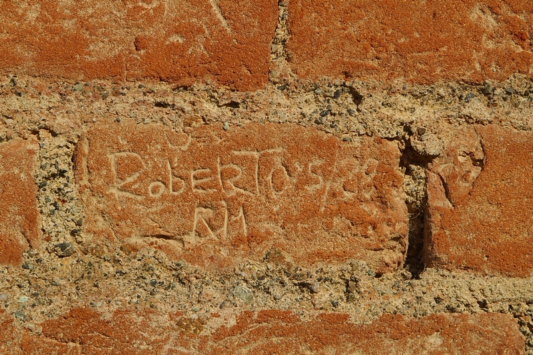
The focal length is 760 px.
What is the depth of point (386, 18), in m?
0.373
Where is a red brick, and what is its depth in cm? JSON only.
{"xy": [245, 192], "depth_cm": 36.7}
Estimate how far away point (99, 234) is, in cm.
36.7
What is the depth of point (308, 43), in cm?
37.3
